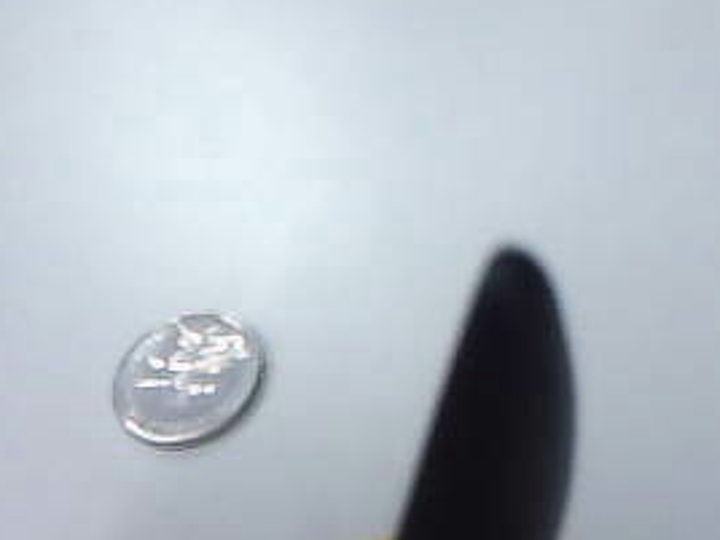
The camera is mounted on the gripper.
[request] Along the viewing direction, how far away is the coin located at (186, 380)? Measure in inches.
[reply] 5.9 in.
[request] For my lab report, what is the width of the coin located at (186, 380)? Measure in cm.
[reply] 1.8 cm.
